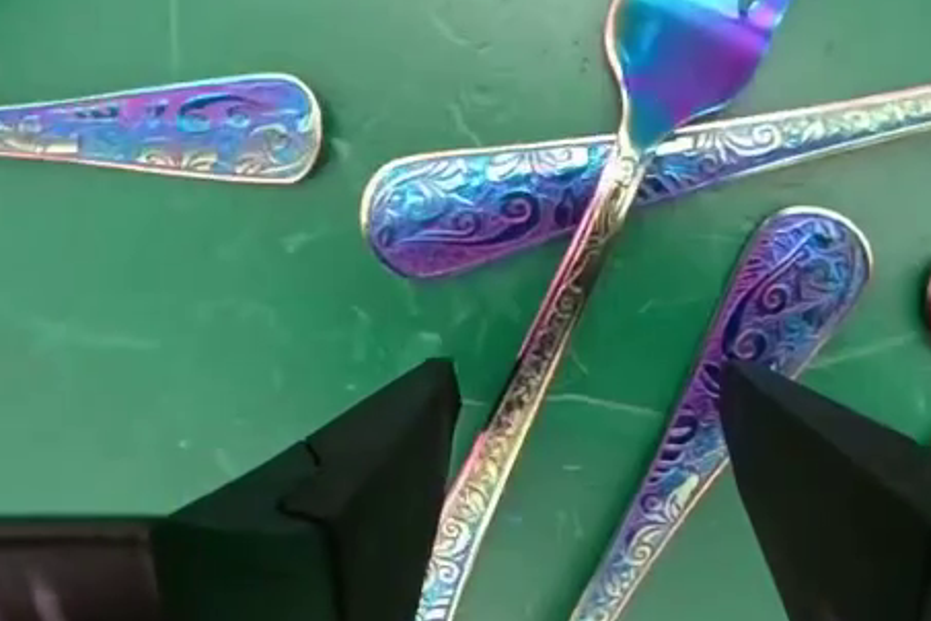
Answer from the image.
1. In your own frame, how far and which ways do you need to move to touch the shiny blue-iridescent forks at (664, 44)? I need it in m. No need to be exact. Return JSON. Use signs: + is left and up and forward.
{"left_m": -0.01, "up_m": 0.05, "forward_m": 0.01}
